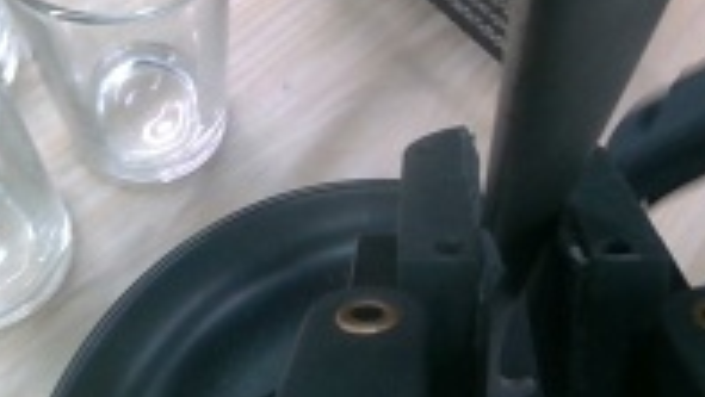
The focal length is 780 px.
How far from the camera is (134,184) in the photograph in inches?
11.57

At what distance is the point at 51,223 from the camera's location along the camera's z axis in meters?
0.248

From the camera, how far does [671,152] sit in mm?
113

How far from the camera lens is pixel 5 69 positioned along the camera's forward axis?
0.296 meters

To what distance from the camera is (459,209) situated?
0.289 ft

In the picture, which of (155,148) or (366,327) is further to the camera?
(155,148)

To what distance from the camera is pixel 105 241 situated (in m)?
0.285

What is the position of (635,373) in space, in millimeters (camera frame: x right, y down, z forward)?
(29, 18, 79)

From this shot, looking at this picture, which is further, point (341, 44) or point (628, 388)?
point (341, 44)

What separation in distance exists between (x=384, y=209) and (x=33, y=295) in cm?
11.8

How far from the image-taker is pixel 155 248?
28.6 centimetres

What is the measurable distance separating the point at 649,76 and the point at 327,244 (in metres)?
0.180

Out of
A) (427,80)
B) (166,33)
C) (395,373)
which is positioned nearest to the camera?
(395,373)

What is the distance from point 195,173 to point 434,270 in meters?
0.230

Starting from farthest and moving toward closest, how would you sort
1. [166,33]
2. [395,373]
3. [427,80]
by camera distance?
[427,80]
[166,33]
[395,373]

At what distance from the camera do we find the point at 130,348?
9.48 inches

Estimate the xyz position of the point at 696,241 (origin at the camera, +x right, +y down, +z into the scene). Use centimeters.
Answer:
(14.6, 1.8, 31.8)

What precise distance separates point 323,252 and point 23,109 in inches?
5.02

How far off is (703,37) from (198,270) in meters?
0.265

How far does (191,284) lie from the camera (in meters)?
0.251

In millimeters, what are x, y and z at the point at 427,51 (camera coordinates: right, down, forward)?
(33, -64, 334)
